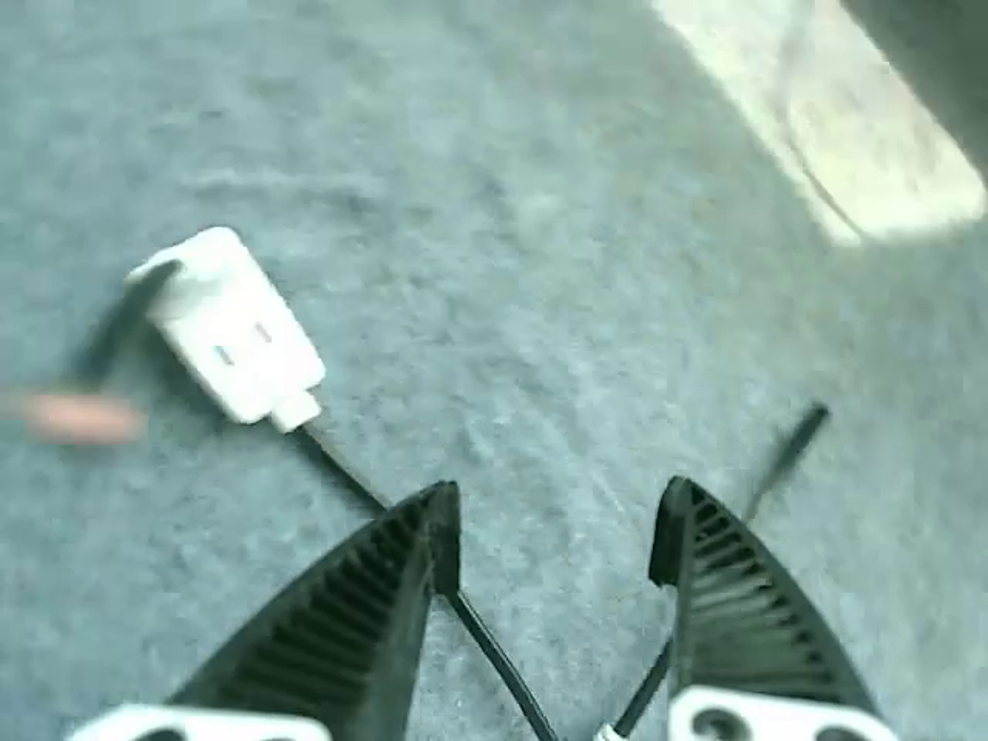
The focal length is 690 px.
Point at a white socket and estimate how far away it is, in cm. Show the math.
Pixel: (232, 328)
Endpoints: (171, 246), (300, 425)
Apparent size = √((300 - 171)² + (425 - 246)²) = 221 px
True size ≈ 5.9 cm
Distance = focal length × true size / apparent size = 690 × 5.9 / 221 = 18.4 cm
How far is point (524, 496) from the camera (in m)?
0.22
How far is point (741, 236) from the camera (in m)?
0.24
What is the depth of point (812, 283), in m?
0.25
